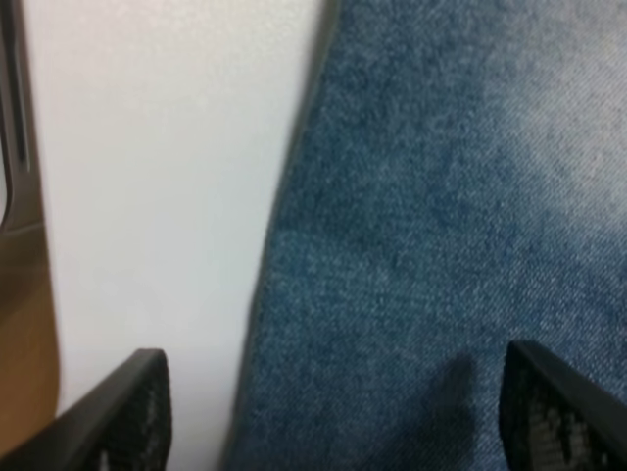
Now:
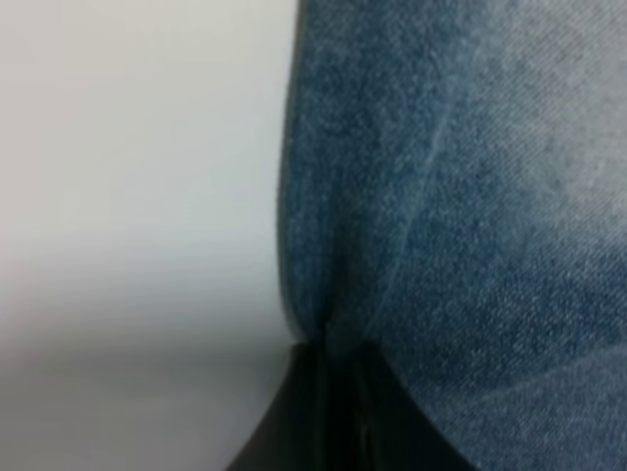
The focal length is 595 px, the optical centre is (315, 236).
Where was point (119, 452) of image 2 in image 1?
out of view
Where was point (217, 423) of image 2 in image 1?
out of view
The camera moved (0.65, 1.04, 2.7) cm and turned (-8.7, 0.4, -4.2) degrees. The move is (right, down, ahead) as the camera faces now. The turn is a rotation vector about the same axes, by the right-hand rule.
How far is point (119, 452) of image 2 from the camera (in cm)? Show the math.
Match in image 1: out of view, so can't triangulate
Depth by eye ~ 12.4 cm
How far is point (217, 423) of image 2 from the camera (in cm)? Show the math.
Match in image 1: out of view, so can't triangulate
Depth by eye ~ 12.5 cm
